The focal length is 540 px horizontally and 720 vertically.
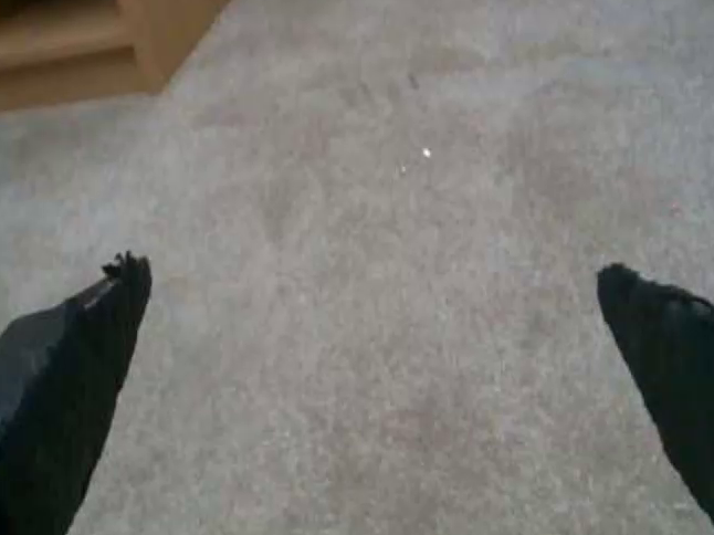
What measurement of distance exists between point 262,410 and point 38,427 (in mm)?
295

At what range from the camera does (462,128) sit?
541mm

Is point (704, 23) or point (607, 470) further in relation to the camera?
point (704, 23)

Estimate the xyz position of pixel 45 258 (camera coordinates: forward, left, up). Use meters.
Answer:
(0.539, 0.322, 0.007)

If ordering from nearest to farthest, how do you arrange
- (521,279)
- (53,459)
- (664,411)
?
(53,459) < (664,411) < (521,279)

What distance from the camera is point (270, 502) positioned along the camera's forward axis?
0.323m

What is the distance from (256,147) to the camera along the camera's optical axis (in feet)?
1.952

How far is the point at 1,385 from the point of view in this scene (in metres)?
0.078

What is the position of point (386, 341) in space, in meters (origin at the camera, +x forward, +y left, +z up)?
(0.387, -0.020, -0.039)

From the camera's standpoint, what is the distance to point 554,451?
0.312m

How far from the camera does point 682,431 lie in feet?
0.324

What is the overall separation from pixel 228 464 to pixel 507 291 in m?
0.215

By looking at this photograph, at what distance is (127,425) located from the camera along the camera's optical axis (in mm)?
381

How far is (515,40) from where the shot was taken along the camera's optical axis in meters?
0.635

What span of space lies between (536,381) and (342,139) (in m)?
0.303

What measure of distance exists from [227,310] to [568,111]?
34.7 cm

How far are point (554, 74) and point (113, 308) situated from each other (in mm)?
553

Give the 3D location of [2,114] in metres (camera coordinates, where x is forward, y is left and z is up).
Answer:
(0.820, 0.560, 0.182)

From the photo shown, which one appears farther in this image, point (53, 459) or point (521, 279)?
point (521, 279)

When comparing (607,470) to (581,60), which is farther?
(581,60)

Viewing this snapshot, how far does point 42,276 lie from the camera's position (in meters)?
0.518

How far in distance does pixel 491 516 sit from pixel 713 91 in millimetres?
389

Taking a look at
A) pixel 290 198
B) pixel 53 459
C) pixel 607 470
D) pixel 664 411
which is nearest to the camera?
pixel 53 459
